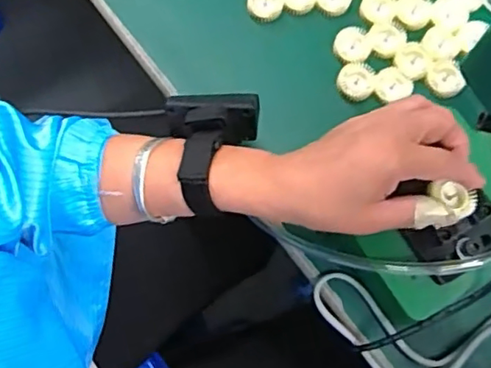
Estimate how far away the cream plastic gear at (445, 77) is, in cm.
49.1
